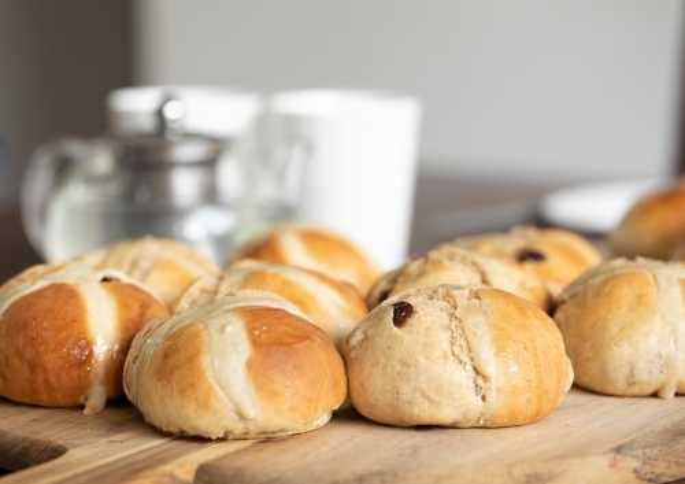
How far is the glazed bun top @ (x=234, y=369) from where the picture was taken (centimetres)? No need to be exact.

58 centimetres

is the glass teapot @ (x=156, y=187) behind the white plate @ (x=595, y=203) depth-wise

No

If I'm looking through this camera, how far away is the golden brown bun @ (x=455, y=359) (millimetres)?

594 millimetres

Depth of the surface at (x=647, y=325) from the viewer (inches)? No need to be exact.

25 inches

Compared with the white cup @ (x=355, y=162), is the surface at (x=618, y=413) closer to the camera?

Yes

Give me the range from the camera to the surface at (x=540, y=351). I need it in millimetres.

601 millimetres

